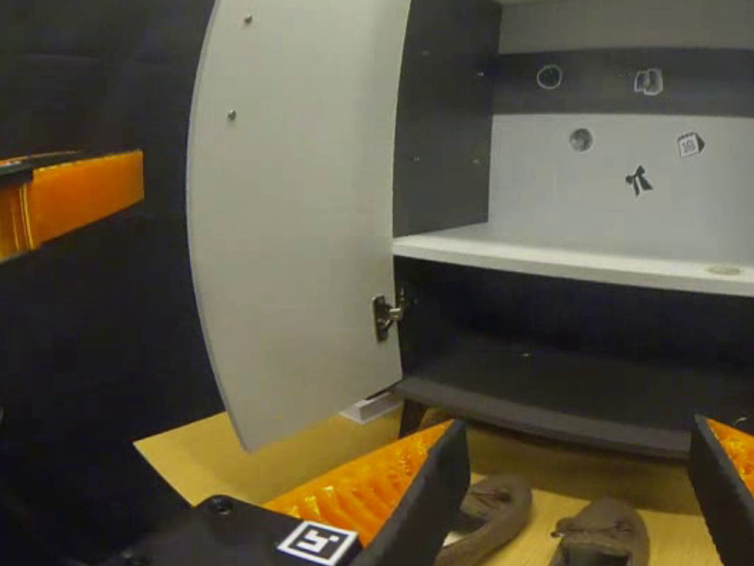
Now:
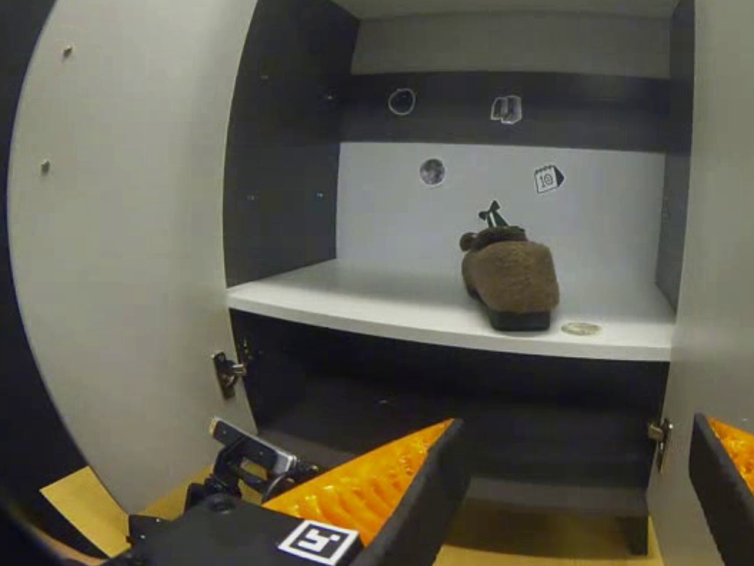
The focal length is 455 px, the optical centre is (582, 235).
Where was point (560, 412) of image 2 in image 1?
[695, 365]
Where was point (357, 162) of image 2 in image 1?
[509, 132]
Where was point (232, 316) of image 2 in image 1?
[395, 263]
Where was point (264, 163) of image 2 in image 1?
[426, 129]
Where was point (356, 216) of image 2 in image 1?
[509, 181]
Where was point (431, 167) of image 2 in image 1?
[580, 136]
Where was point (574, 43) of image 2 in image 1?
[705, 20]
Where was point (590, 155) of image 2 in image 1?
[728, 122]
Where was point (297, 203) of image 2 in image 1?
[455, 167]
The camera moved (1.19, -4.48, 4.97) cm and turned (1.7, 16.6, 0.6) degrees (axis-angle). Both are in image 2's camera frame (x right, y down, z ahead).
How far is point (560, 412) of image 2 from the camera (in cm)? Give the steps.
Match in image 1: (695, 365)
Lens distortion: too large to triangulate
Depth ≈ 57.6 cm
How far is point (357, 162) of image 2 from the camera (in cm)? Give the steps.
Match in image 1: (509, 132)
Lens distortion: too large to triangulate
Depth ≈ 63.1 cm
